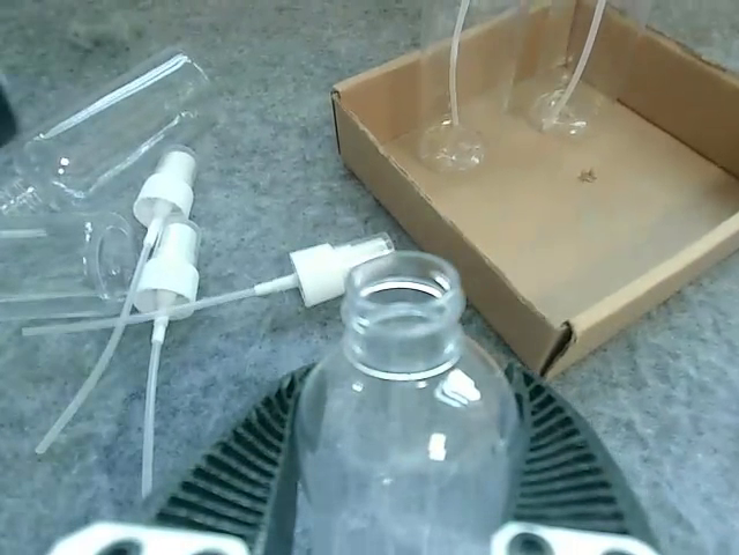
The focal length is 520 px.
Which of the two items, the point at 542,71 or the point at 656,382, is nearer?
the point at 656,382

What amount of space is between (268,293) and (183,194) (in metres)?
0.066

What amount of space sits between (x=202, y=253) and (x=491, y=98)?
16.5 cm

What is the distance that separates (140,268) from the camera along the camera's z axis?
0.227m

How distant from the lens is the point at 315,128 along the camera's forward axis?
284mm

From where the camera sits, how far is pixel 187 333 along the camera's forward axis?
212 mm

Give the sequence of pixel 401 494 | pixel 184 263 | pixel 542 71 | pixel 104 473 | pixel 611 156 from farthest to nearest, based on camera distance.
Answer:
1. pixel 542 71
2. pixel 611 156
3. pixel 184 263
4. pixel 104 473
5. pixel 401 494

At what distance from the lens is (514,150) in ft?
0.882

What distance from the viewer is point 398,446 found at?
9.9 cm

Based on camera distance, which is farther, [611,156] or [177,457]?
[611,156]

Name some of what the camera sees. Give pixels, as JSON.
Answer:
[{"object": "uncapped bottle", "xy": [398, 318]}]

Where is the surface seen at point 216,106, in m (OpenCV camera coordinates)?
(-0.095, -0.098, 0.298)

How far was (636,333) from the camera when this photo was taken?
0.676 feet

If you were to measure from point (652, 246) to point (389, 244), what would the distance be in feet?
0.383

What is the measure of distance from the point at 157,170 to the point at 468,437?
20.9 cm

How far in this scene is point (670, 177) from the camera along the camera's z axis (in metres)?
0.254

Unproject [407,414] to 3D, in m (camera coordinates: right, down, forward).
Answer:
(0.004, 0.026, 0.100)

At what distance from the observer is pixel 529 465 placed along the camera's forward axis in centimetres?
9.5
